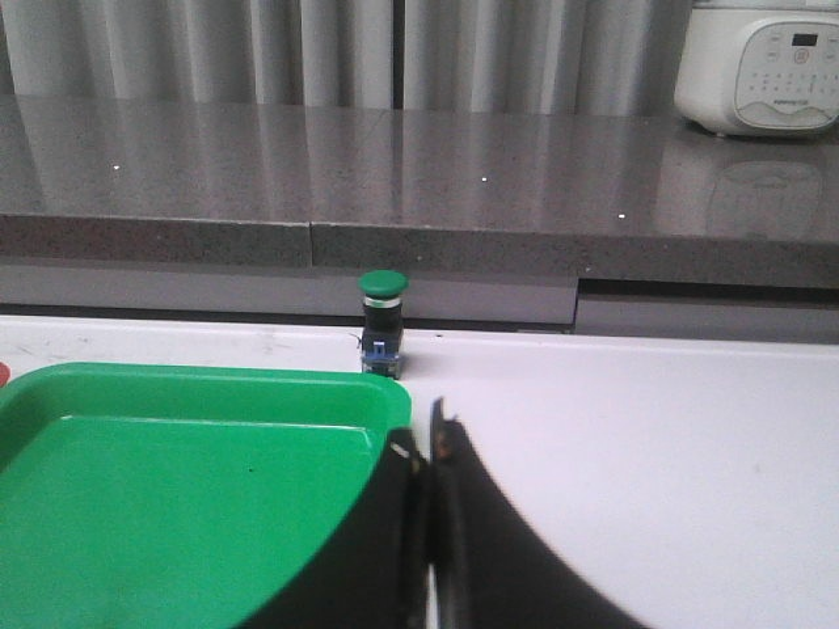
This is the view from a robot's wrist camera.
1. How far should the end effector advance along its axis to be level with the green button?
13.4 inches.
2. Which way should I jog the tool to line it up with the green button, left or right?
Left.
